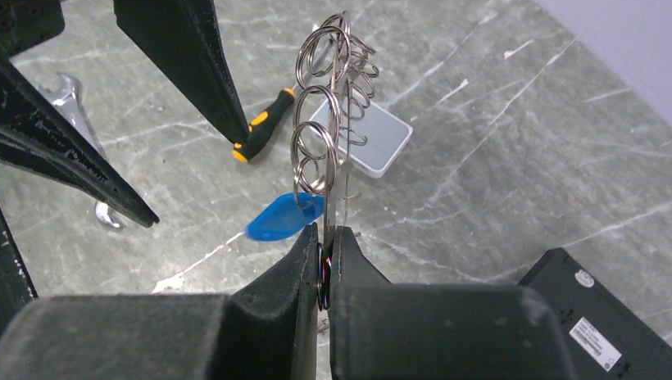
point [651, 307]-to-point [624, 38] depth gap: 54 millimeters.
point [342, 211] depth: 394 millimeters.
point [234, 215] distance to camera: 402 millimeters.
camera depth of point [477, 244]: 384 millimeters.
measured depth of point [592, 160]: 407 millimeters.
